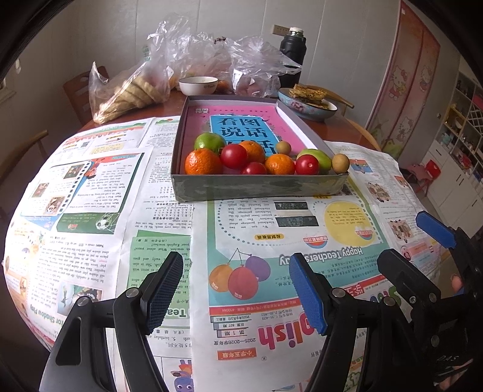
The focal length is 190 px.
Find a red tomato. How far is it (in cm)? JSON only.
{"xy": [234, 155], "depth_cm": 19.8}
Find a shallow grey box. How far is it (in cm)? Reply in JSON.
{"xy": [190, 188], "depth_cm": 19.5}
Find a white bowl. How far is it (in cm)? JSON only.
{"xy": [195, 85], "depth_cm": 40.9}
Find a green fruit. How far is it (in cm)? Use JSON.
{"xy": [213, 142], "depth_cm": 21.8}
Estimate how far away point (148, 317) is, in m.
0.061
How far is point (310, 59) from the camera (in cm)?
92.3
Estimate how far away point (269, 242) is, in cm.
18.5
